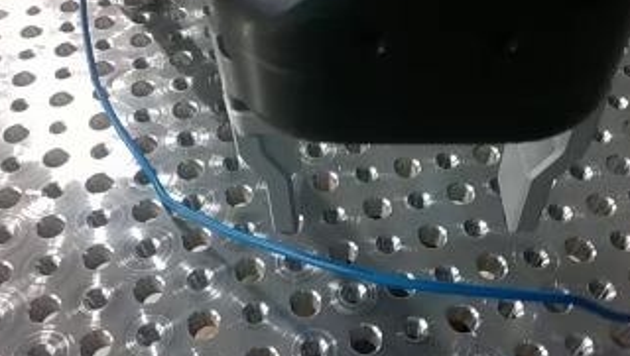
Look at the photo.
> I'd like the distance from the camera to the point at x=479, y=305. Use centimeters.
16.7 centimeters from the camera.
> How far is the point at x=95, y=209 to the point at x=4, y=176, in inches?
~1.4 inches
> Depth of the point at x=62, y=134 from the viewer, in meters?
Maybe 0.215 meters.
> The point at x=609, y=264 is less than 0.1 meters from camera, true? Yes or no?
no
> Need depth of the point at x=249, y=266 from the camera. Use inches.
Roughly 7.1 inches from the viewpoint.
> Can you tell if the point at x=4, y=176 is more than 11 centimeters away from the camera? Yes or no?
yes
